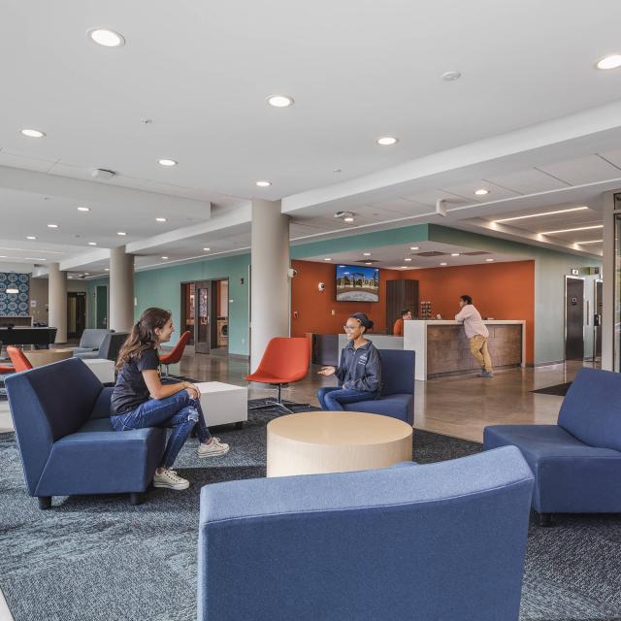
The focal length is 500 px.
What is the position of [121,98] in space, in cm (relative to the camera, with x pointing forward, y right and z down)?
(437, -165, -185)

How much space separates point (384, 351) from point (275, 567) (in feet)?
13.5

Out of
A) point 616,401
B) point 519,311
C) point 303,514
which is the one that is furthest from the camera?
point 519,311

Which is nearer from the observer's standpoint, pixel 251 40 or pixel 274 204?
pixel 251 40

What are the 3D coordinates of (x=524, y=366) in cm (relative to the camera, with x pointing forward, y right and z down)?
(1198, 513, 134)

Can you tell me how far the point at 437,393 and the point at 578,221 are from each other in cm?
482

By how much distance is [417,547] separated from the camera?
0.97 meters

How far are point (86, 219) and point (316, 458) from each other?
26.6 ft

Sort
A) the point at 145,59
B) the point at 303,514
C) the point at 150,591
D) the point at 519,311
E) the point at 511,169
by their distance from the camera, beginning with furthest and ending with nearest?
the point at 519,311, the point at 511,169, the point at 145,59, the point at 150,591, the point at 303,514

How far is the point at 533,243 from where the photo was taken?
461 inches

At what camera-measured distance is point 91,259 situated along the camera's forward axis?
15.3 metres

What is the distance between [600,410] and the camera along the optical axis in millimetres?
3189

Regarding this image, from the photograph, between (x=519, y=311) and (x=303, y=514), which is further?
(x=519, y=311)

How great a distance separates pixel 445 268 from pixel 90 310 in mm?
16052

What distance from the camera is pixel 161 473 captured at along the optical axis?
344 centimetres

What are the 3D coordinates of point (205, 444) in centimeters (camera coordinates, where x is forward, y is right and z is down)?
(412, -87, 111)

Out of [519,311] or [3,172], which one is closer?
[3,172]

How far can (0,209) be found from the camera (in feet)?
28.0

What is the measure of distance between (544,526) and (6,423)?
5292mm

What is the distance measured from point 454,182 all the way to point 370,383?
321cm

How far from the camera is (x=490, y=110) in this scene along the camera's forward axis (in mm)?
4570

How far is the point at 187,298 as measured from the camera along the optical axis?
16484 millimetres

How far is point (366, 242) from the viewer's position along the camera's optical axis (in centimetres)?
1081
